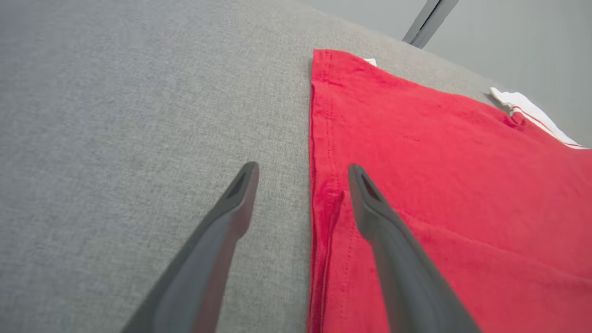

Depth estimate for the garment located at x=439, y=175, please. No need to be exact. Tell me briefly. 188 millimetres, roughly.
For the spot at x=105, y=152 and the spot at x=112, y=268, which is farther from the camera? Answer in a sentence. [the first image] The spot at x=105, y=152 is further.
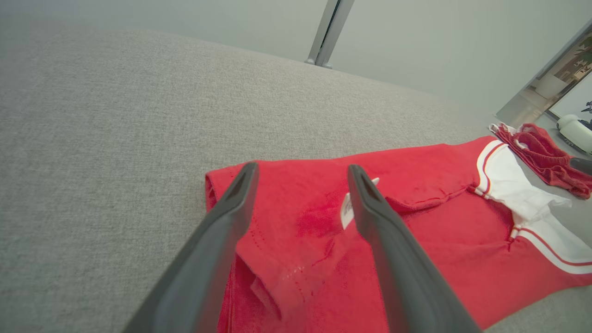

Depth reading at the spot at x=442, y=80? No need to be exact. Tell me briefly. 931 millimetres or so.
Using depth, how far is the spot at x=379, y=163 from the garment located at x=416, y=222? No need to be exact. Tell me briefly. Roughly 65 millimetres.
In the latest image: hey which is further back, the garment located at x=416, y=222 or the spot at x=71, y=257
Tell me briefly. Farther: the garment located at x=416, y=222
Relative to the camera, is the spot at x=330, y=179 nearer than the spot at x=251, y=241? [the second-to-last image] nope
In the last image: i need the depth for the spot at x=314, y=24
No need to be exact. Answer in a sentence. Its depth is about 689 millimetres.
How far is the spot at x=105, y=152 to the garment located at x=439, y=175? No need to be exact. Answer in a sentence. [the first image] I get 244 millimetres.
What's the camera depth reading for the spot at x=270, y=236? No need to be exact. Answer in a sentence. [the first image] The depth is 133 millimetres.
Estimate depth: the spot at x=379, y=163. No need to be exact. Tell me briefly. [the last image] 231 millimetres from the camera.
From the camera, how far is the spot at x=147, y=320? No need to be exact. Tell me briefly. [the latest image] Roughly 48 millimetres from the viewpoint.
